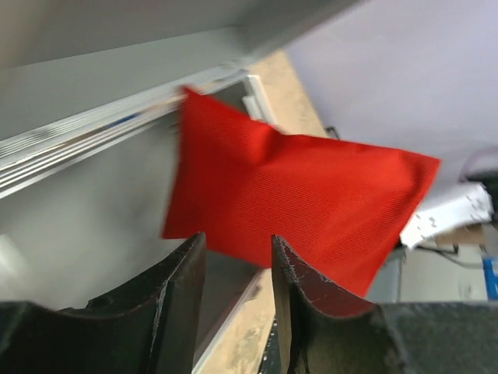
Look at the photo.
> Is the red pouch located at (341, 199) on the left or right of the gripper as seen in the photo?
right
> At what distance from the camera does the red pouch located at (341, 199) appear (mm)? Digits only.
207
